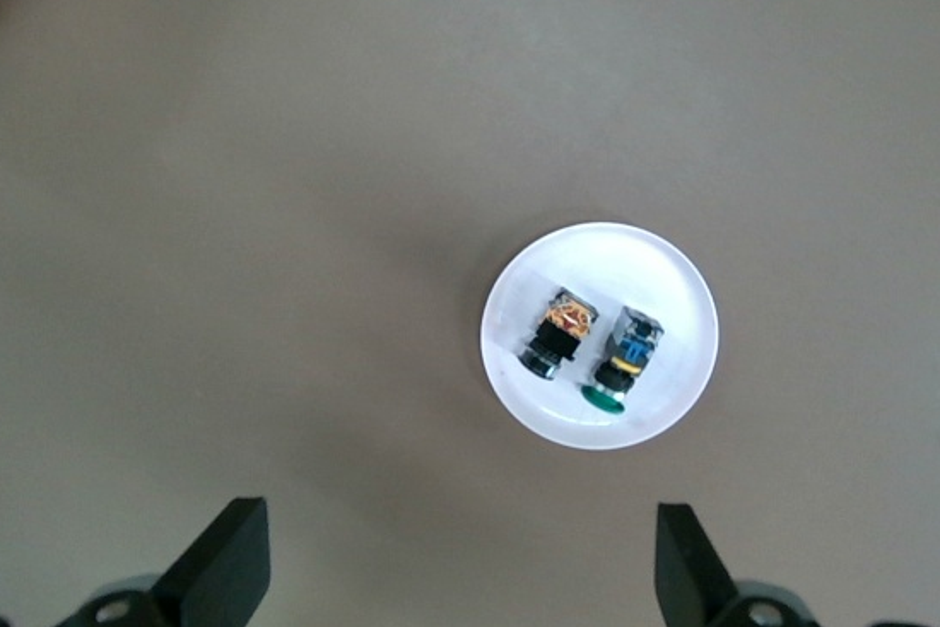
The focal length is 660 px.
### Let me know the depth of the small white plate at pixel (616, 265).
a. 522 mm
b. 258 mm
a

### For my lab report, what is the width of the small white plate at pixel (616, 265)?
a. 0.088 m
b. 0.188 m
b

